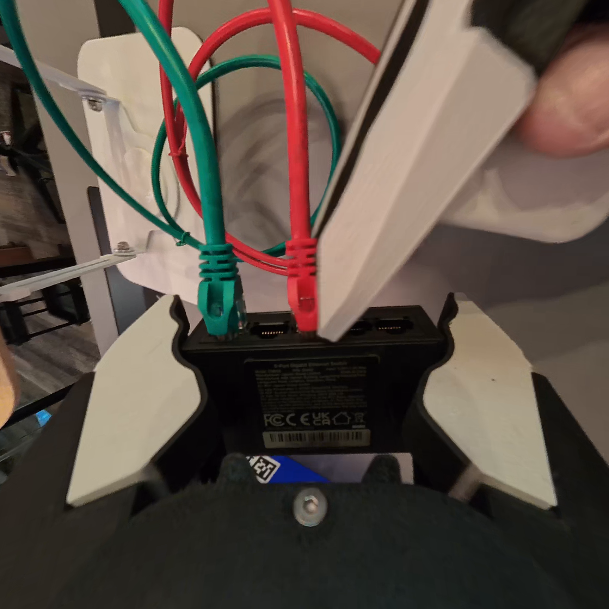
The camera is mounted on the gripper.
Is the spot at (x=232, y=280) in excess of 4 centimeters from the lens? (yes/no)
Yes.
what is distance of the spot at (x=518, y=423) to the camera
The camera depth at the spot at (x=518, y=423) is 6.5 centimeters.
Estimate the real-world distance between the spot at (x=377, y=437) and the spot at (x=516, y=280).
The Euclidean distance from the spot at (x=377, y=437) to the spot at (x=516, y=280) measures 13.8 centimeters.
